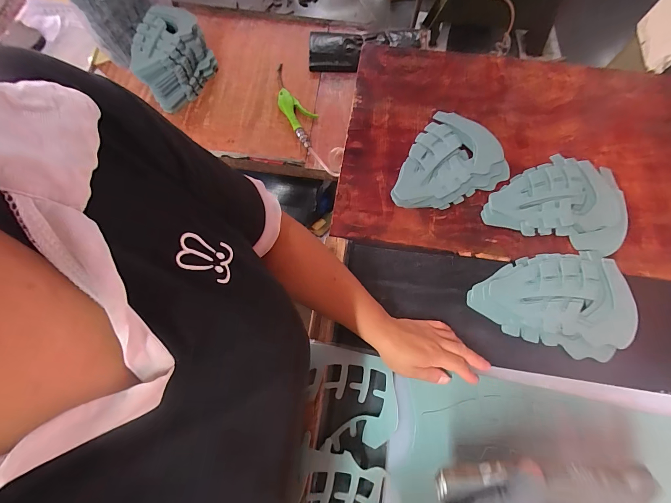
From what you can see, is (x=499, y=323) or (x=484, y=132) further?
(x=484, y=132)

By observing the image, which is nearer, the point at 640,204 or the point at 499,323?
the point at 499,323

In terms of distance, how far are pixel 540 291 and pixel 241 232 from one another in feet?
1.411

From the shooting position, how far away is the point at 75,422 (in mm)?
153

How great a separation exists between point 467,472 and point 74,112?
409mm

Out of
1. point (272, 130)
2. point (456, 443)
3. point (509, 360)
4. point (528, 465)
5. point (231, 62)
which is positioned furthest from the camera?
point (231, 62)

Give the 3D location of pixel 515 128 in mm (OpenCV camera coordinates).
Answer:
(324, -223, 591)

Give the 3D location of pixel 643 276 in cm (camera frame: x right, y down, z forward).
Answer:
(46.8, 3.7, 49.6)

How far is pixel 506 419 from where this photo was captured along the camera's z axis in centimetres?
40.8

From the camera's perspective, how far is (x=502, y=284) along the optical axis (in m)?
0.477

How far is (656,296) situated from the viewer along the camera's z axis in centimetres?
47.9

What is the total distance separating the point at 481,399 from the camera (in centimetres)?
41.7

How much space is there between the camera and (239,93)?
89.9 cm

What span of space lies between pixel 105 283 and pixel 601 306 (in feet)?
1.901

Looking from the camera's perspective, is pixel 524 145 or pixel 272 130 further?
pixel 272 130

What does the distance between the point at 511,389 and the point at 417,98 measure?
19.58 inches

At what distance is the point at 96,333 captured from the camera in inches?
6.52

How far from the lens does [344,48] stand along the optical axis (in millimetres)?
873

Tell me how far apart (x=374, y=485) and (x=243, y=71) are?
99.3cm

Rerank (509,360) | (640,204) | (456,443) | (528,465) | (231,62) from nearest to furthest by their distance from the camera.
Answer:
1. (528,465)
2. (456,443)
3. (509,360)
4. (640,204)
5. (231,62)

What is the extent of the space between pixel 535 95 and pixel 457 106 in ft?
0.478

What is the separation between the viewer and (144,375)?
0.179m

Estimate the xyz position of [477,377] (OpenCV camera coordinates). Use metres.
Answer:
(0.183, 0.163, 0.423)
